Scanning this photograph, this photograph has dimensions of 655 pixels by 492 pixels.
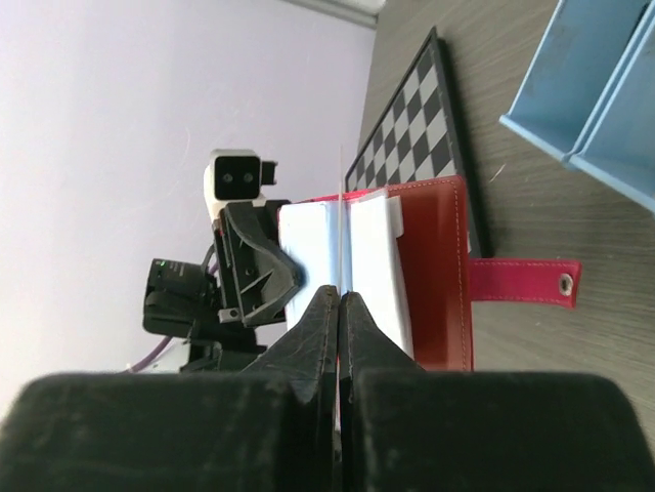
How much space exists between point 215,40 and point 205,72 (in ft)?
0.196

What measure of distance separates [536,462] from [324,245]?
227 millimetres

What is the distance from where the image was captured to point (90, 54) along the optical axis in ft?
2.447

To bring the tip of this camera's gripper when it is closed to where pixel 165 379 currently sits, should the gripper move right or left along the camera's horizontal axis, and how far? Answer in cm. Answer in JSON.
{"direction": "left", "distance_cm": 1.7}

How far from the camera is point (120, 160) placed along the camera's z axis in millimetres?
771

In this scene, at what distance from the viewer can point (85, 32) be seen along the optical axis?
742mm

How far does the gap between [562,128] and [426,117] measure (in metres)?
0.236

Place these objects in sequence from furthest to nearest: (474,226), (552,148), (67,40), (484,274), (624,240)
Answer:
(67,40) > (474,226) > (624,240) > (552,148) > (484,274)

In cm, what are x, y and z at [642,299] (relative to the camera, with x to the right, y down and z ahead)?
(18.8, 3.2, 25.3)

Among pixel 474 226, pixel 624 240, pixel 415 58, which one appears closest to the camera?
pixel 624 240

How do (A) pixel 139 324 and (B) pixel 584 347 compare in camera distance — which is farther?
(A) pixel 139 324

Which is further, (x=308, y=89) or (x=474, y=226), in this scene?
(x=308, y=89)

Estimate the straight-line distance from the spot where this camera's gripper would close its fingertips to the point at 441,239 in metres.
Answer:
0.079

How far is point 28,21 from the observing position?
722mm

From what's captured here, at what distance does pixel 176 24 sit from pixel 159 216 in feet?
1.098

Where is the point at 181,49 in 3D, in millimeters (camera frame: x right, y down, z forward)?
(-253, -342, 781)

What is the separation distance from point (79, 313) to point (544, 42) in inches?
31.23

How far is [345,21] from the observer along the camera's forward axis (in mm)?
850

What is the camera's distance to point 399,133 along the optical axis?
1.903 ft

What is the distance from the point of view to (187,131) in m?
0.795

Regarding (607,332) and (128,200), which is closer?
(607,332)

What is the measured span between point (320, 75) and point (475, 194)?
532 mm

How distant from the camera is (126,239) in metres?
0.784

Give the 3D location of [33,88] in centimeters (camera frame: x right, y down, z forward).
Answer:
(-47.2, -25.3, 72.9)

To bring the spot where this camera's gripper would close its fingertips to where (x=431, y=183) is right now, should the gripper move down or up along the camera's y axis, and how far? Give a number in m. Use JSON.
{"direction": "up", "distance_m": 0.047}

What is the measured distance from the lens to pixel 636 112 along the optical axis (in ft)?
0.704

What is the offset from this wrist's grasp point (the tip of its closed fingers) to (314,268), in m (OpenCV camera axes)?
(-0.012, -0.004, 0.121)
